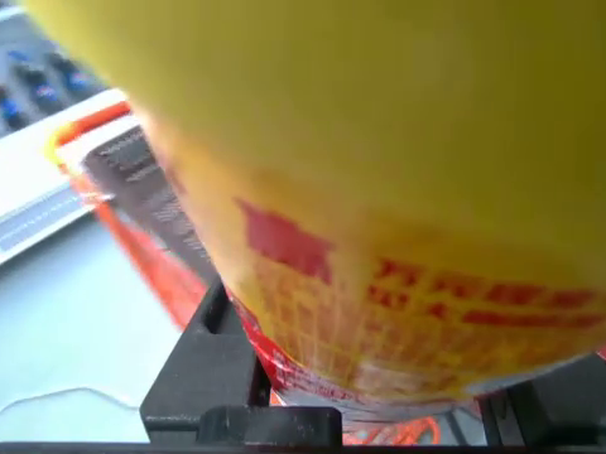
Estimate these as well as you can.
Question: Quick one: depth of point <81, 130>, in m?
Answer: It's about 0.632 metres away.

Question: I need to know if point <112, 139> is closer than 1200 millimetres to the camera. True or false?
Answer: True

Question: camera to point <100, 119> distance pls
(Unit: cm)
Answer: That's 63.0 centimetres.

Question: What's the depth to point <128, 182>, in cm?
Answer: Its depth is about 61.4 centimetres.

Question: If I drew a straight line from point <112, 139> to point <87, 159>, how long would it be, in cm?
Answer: Just about 4.6 centimetres.

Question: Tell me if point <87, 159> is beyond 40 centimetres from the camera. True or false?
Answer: True

